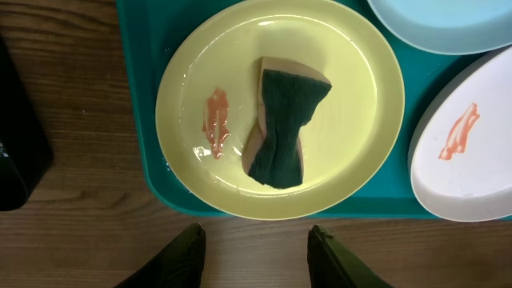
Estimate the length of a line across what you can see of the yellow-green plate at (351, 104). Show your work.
Real span ≈ 18.4 cm
Edges: (156, 110), (403, 110)
Apparent span = 403 − 156 = 247 px
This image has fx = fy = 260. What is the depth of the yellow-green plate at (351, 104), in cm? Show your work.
Distance from the camera = focal length × real span ÷ apparent span = 260 × 18.4 ÷ 247 = 19.4 cm
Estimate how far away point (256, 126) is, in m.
0.213
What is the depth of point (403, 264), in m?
0.333
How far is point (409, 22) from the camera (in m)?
0.179
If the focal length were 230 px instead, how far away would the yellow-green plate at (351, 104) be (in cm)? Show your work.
Distance from the camera = focal length × real span ÷ apparent span = 230 × 18.4 ÷ 247 = 17.1 cm
